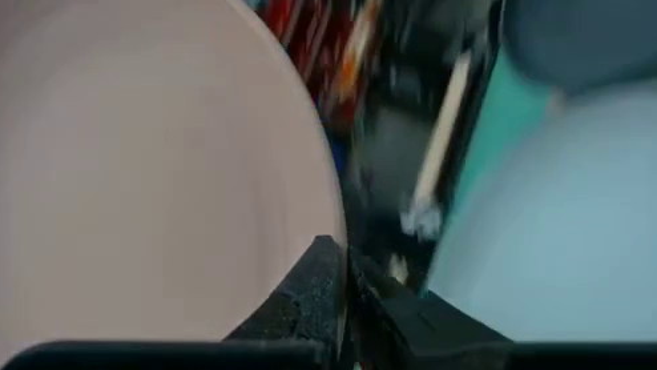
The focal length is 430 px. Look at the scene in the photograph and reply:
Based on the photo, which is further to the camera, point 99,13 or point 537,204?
point 537,204

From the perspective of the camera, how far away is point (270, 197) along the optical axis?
13.0 cm

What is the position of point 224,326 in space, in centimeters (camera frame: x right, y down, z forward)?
(-3.4, 4.5, 13.6)

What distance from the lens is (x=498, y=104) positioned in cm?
63.4

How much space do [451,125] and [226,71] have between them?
684mm

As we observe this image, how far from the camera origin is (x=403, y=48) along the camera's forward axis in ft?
8.945

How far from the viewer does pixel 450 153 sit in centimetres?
73.4

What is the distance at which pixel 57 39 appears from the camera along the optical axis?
0.474 ft

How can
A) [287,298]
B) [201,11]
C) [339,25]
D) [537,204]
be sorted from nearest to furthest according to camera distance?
[287,298] → [201,11] → [537,204] → [339,25]

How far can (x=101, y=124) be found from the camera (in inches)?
5.82

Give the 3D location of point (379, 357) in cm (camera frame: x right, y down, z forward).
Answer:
(0.8, 2.9, 7.4)

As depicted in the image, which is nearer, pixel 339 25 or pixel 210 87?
pixel 210 87

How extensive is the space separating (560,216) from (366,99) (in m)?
2.864

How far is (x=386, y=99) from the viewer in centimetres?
288.7

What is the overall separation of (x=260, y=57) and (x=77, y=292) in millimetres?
110

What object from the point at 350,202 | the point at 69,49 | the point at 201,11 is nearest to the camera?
the point at 201,11

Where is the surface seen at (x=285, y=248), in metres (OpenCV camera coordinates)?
(-0.013, 0.019, 0.127)

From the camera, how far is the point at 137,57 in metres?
0.140

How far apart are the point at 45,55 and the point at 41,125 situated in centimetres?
2.7

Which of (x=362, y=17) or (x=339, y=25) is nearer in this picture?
(x=362, y=17)

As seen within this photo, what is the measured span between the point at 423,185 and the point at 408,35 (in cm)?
218.3

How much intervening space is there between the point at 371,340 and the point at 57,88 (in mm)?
145

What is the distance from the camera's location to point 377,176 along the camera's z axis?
12.133 feet
